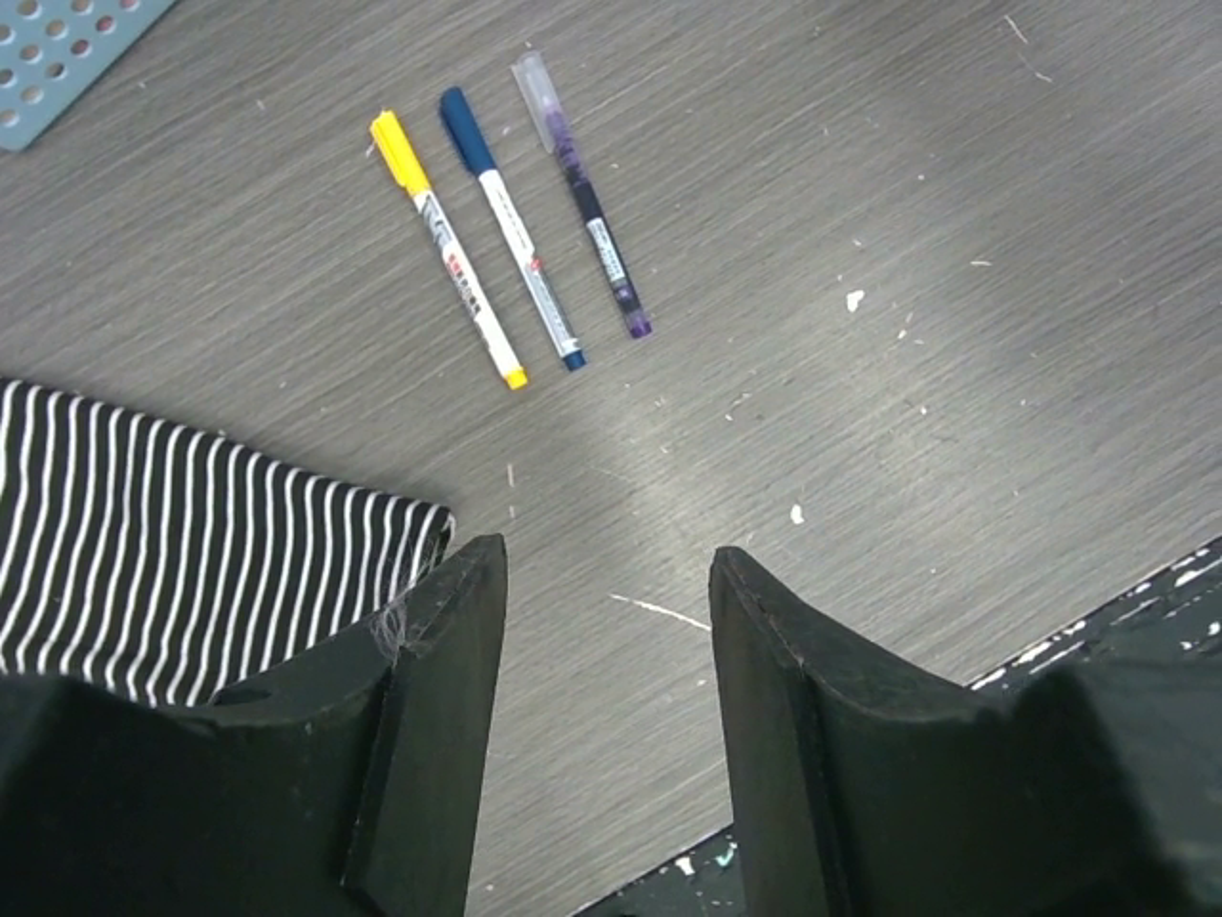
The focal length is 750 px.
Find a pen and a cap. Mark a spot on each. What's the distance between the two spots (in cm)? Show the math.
Pen: pixel (388, 132), depth ≈ 34.0 cm
Cap: pixel (531, 77), depth ≈ 34.6 cm
Offset in the image plane ≈ 7.1 cm
Depth offset = 34.6 − 34.0 = 0.6 cm
Distance = √(offset in the image plane² + depth offset²) = √(7.1² + 0.6²) = 7.1 cm
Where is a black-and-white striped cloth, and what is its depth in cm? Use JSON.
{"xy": [176, 562], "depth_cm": 34.3}
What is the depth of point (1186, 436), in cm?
36.4
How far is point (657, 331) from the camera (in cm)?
35.6
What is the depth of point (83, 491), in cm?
33.9
